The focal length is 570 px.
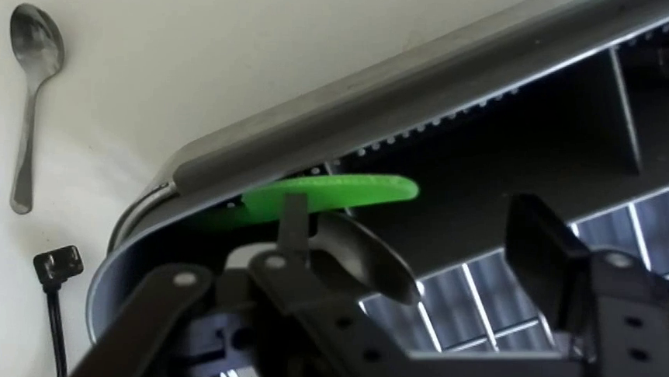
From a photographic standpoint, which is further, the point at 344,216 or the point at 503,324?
the point at 503,324

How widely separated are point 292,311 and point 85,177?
0.939 ft

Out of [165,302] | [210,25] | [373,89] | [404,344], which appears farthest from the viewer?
[404,344]

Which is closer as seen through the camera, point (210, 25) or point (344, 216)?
point (344, 216)

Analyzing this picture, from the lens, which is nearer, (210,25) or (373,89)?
(373,89)

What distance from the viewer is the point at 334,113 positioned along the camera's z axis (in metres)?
0.194

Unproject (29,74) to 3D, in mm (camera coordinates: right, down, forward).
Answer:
(-176, -66, 318)

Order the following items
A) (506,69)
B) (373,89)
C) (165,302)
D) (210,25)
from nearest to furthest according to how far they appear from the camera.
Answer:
(165,302)
(506,69)
(373,89)
(210,25)

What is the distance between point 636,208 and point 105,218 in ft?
1.008

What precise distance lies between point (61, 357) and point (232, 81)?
0.228 metres

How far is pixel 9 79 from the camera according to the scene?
0.322m

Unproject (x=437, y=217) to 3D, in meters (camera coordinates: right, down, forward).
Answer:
(0.038, 0.010, 0.213)

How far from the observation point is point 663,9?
168mm

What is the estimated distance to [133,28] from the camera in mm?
313

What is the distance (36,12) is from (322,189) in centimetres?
21.8

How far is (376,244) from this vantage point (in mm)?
182

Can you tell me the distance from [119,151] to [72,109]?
36 millimetres

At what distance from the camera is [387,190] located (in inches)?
7.14

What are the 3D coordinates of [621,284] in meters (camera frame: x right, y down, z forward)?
(0.056, 0.019, 0.117)

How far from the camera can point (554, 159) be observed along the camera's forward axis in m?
0.214

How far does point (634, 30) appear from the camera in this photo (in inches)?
6.41

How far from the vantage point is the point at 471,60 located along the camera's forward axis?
0.191 meters

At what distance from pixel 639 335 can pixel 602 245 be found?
0.784 ft
